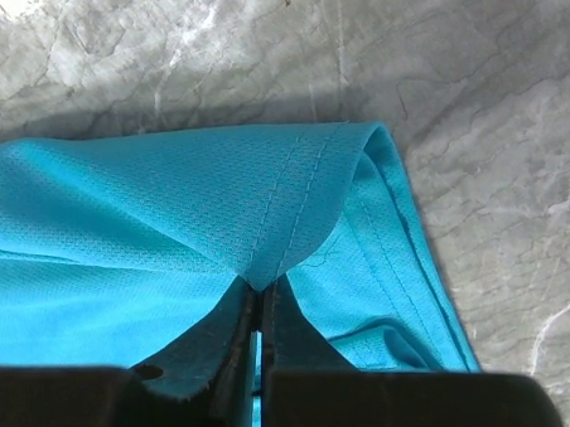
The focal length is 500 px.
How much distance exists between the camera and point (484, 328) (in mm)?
204

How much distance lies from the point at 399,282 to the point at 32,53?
0.477 feet

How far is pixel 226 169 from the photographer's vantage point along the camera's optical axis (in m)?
0.144

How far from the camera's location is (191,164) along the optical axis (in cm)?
14.6

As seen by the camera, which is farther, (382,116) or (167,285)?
(167,285)

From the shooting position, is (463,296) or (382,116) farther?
(463,296)

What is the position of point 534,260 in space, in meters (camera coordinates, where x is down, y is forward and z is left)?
(0.017, 0.176, -0.089)

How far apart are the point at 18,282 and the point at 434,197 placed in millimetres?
161

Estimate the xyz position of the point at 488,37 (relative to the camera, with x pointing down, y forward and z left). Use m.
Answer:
(-0.045, 0.128, -0.052)

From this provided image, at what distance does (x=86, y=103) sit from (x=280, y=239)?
0.075 metres

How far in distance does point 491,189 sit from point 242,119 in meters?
0.082

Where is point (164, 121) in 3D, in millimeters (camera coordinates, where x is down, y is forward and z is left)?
(-29, 155, 38)

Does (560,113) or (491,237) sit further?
(491,237)

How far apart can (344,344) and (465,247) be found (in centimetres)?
6.7

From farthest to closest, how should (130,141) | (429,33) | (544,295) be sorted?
(544,295) → (130,141) → (429,33)

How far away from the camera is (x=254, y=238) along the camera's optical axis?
14.2 centimetres

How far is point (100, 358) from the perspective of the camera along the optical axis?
23.6cm

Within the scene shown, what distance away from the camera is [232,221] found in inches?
5.64

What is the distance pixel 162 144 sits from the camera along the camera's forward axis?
151mm

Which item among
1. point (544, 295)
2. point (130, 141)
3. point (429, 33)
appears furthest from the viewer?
point (544, 295)

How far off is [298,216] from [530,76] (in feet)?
0.240

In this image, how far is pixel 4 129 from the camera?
16.4cm

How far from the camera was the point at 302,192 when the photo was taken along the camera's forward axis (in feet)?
0.467
